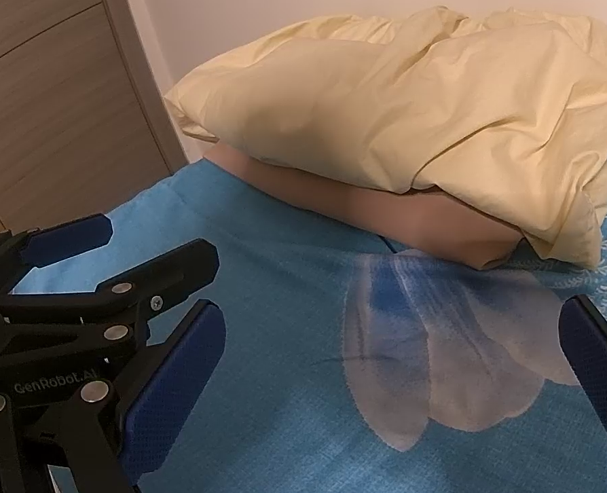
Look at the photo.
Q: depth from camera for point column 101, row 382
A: 3.1 in.
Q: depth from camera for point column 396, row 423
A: 7.0 in.
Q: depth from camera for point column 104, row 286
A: 4.7 in.
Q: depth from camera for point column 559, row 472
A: 5.1 in.
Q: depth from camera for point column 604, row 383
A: 2.9 in.
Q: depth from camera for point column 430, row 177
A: 7.9 in.
